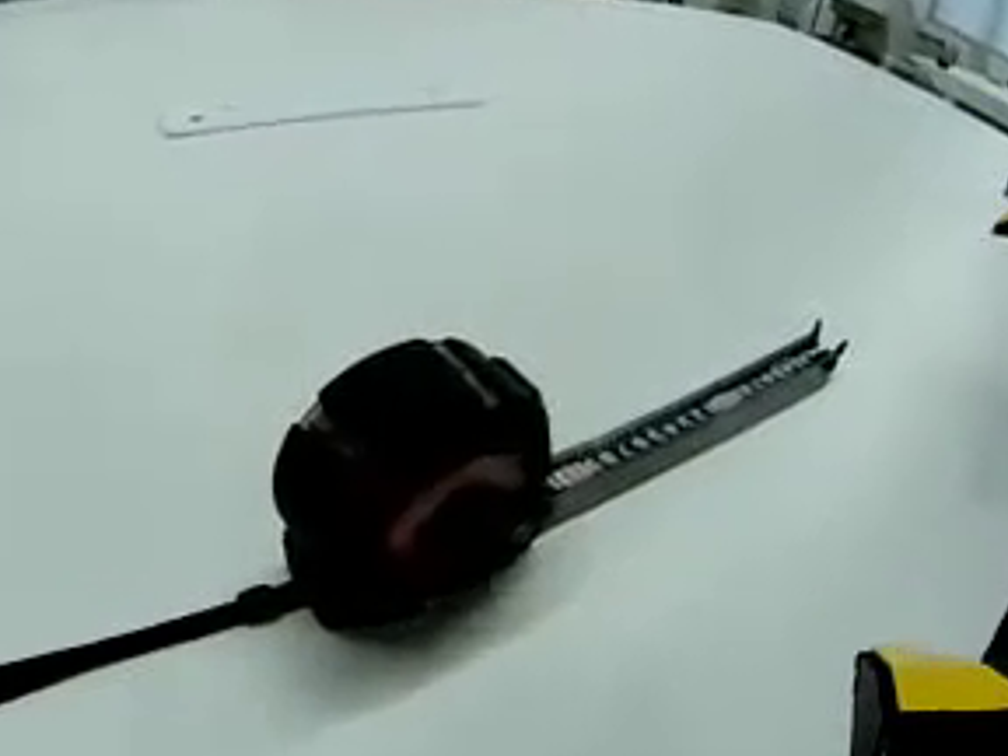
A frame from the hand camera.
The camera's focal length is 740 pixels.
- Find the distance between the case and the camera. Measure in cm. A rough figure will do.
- The distance between the lens and the case is 19 cm.
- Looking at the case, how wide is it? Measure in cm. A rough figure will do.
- A grasp on the case requires a jaw opening of about 8 cm.
